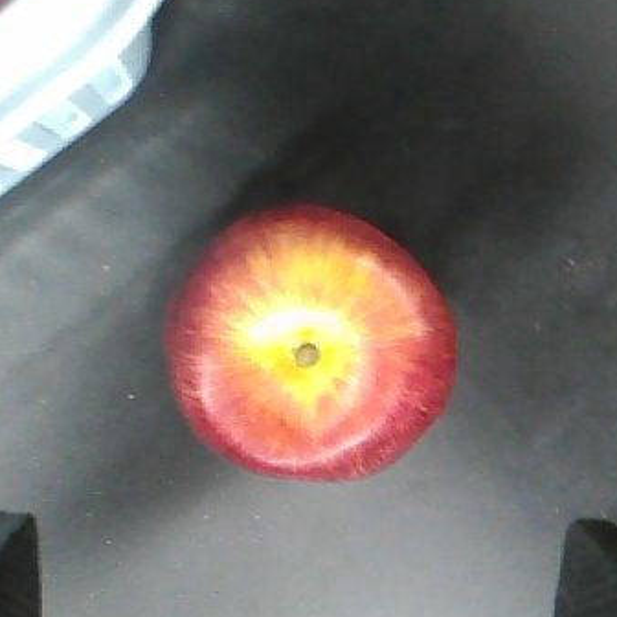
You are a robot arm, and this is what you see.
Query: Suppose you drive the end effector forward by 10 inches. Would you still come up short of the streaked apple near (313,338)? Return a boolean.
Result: false
